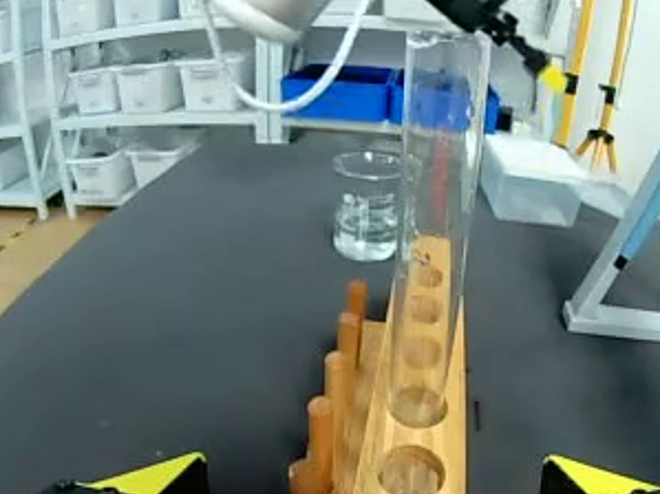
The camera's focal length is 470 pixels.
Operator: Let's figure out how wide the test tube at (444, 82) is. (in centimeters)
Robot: 2 cm wide.
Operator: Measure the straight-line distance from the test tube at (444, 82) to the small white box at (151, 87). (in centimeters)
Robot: The distance is about 207 cm.
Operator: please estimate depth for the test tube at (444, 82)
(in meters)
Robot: Roughly 0.10 m from the viewpoint.
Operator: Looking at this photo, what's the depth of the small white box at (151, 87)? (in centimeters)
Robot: The depth is 169 cm.
